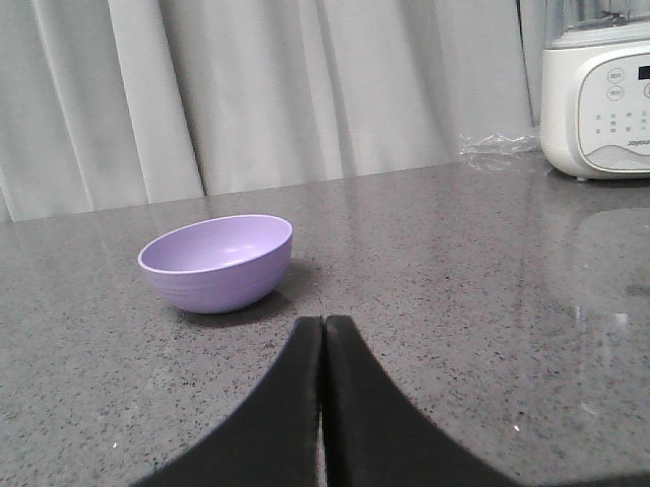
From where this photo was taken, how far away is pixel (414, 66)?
about 798 millimeters
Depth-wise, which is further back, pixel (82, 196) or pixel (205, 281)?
pixel (82, 196)
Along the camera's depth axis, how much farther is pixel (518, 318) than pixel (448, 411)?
about 81 millimeters
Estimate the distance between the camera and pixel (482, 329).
about 359 millimeters
